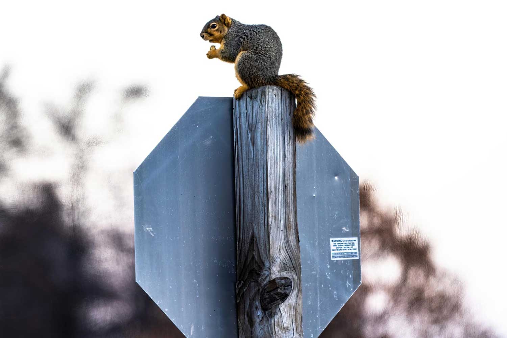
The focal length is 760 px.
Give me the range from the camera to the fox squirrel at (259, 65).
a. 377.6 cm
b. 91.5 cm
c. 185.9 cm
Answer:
c
